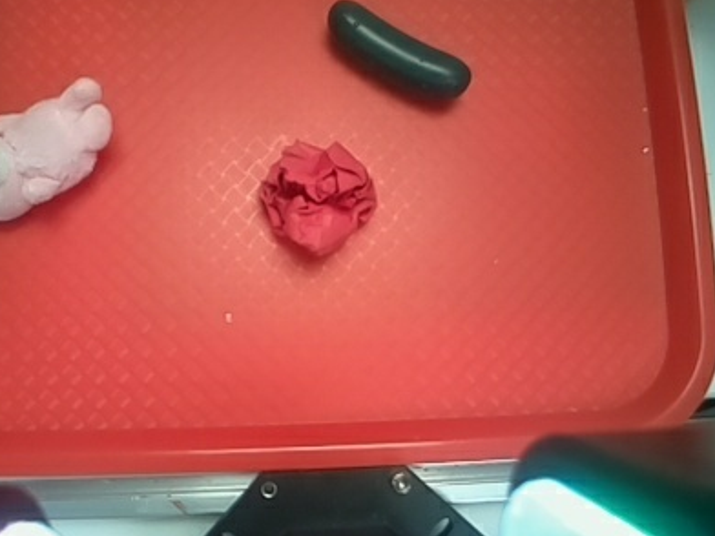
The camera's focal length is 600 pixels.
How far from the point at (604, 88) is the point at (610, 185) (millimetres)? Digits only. 50
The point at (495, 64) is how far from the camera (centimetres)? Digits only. 31.1
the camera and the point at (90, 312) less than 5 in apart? Nope
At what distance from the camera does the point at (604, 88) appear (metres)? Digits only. 0.317
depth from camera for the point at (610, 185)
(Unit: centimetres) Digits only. 31.0
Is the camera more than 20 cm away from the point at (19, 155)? Yep
